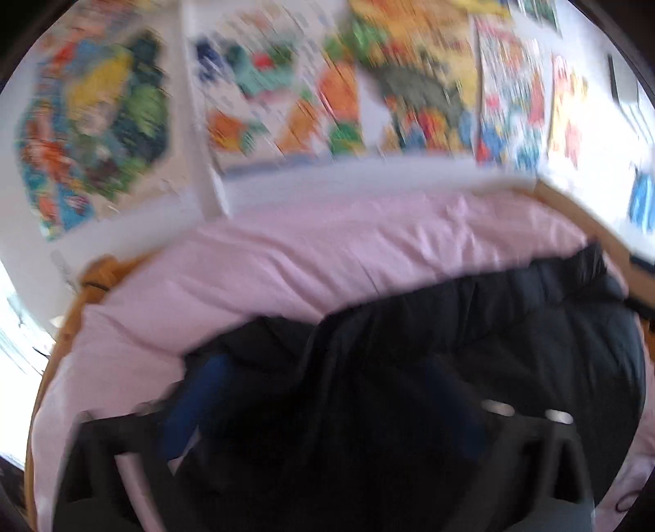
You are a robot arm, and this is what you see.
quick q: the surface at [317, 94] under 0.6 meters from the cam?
Yes.
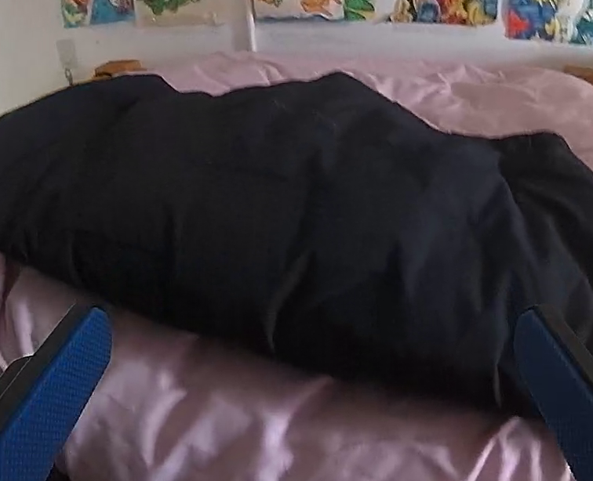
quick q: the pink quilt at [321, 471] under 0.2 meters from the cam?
No.
